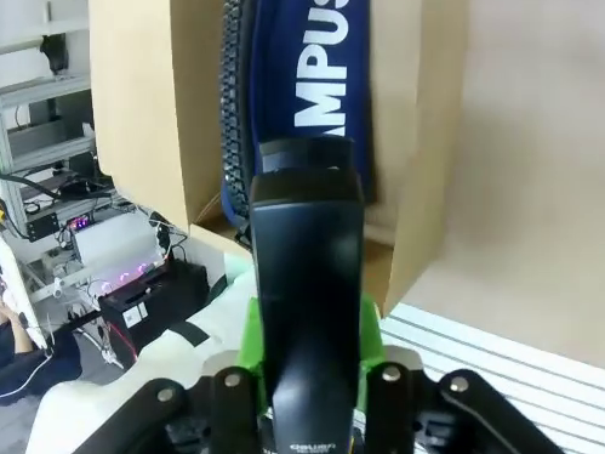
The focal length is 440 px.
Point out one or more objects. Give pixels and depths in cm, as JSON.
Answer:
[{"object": "long black stapler", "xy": [307, 279], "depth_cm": 10.6}]

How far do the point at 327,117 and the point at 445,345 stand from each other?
224 millimetres

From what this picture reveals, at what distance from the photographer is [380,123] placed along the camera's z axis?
306mm

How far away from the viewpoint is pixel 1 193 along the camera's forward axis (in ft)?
4.850

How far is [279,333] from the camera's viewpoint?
0.111m

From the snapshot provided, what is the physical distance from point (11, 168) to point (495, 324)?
1808 mm

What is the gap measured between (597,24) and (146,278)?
207.8cm

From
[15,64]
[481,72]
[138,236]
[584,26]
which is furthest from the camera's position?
[15,64]

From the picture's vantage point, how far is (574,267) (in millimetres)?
259

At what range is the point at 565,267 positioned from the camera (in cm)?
26.4

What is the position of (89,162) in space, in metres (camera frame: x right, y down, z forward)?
(-1.023, -0.306, 1.901)

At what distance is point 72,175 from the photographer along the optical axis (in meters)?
1.965

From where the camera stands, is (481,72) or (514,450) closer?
(514,450)

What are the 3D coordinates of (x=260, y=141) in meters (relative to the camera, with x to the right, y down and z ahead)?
(-0.025, -0.051, 0.256)

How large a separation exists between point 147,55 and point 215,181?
119 millimetres

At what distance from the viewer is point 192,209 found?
0.348m

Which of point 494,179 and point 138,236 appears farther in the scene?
point 138,236

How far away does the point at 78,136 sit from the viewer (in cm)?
189.7
